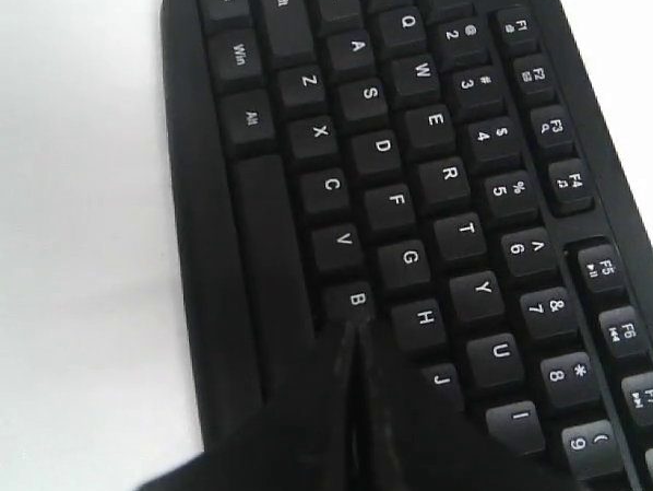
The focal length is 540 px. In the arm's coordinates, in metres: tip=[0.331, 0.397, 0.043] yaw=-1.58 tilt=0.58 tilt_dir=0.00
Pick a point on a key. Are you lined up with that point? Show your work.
Key: pixel (289, 45)
Spot straight below the gripper: (352, 381)
Offset right in the image ≈ -0.022 m
Offset up in the image ≈ 0.111 m
Image right, in the arm's axes = (cos(yaw), sin(yaw)) = (cos(-1.58), sin(-1.58)) = (-0.009, -1.000)
Image up, in the arm's axes = (-sin(yaw), cos(yaw)) = (1.000, -0.009)
Move = offset right × image right + offset up × image up = -0.022 × (-0.009, -1.000) + 0.111 × (1.000, -0.009) = (0.111, 0.021) m
Target = tip + move = (0.331, 0.397) + (0.111, 0.021) = (0.442, 0.418) m
Distance to move = √(0.111² + 0.021²) = 0.113 m
Lined up (within 0.02 m)? 0.113 ≥ 0.02, so no
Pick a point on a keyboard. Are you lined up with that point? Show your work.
Keyboard: pixel (396, 160)
Spot straight below the gripper: (352, 381)
Offset right in the image ≈ 0.013 m
Offset up in the image ≈ 0.069 m
Image right, in the arm's axes = (cos(yaw), sin(yaw)) = (cos(-1.58), sin(-1.58)) = (-0.009, -1.000)
Image up, in the arm's axes = (-sin(yaw), cos(yaw)) = (1.000, -0.009)
Move = offset right × image right + offset up × image up = 0.013 × (-0.009, -1.000) + 0.069 × (1.000, -0.009) = (0.069, -0.014) m
Target = tip + move = (0.331, 0.397) + (0.069, -0.014) = (0.400, 0.383) m
Distance to move = √(0.069² + (-0.014)²) = 0.070 m
Lined up (within 0.02 m)? 0.070 ≥ 0.02, so no
